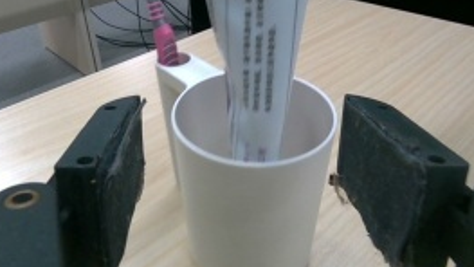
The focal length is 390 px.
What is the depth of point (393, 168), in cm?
7.7
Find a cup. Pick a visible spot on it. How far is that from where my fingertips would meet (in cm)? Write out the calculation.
Where the fingertips would meet: at (246, 117), depth ≈ 11.2 cm
Cup: at (251, 199), depth ≈ 16.3 cm
Ahead = object depth − fingertip depth = 16.3 − 11.2 = 5.1 cm
Right of the fingertips ≈ 0.7 cm
Down from the fingertips ≈ 3.7 cm
Distance = √(ahead² + right² + down²) = √(5.1² + 0.7² + 3.7²) = 6.3 cm
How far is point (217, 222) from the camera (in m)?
0.179
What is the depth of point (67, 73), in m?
1.643
